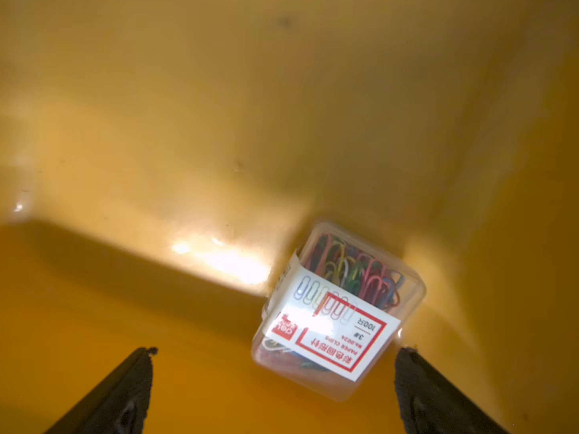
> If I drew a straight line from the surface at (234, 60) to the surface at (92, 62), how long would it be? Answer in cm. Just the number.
6.4
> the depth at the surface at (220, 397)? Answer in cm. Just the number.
12.1
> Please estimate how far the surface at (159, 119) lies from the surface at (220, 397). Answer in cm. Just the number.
12.2
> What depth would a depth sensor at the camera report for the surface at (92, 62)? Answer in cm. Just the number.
11.2
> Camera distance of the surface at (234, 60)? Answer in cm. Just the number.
11.3
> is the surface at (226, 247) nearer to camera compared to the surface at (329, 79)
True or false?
False.
